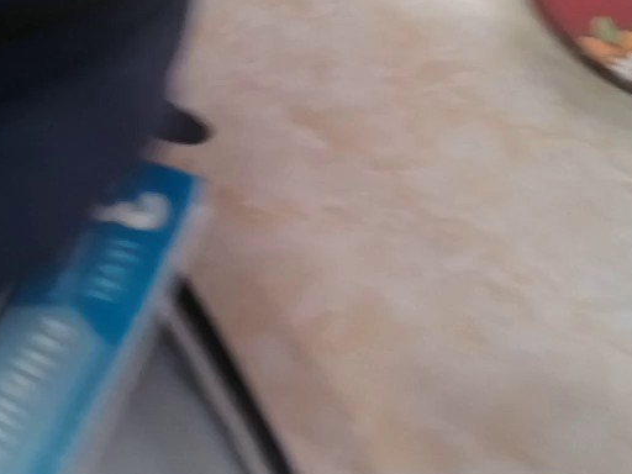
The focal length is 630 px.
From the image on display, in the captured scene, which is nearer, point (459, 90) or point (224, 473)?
point (224, 473)

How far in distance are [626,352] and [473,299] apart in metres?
0.061

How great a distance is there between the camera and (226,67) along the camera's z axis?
27.3 centimetres

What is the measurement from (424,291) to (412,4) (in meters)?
0.151

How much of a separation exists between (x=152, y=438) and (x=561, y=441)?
13.6 centimetres

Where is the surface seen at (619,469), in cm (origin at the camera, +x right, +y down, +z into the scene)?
(10.5, 8.0, 19.9)

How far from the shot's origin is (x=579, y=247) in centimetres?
23.8

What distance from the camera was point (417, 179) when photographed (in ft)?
0.819

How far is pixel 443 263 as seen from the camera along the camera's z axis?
23.3 centimetres

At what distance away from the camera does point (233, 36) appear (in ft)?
0.927

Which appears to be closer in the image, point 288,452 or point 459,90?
point 288,452

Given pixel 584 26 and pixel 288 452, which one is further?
pixel 584 26

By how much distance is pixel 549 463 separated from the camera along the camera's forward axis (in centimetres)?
20.0

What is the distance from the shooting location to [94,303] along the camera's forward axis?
0.380 ft

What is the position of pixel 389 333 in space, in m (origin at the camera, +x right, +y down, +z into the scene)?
(0.026, 0.034, 0.219)

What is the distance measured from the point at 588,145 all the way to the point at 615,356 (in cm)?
9.4

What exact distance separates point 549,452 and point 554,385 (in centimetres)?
2.4

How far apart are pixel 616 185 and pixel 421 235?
3.57 inches

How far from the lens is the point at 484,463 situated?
199 millimetres

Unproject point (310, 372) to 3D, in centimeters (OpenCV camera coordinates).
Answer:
(-0.2, 4.6, 21.2)

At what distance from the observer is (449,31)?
0.949 ft
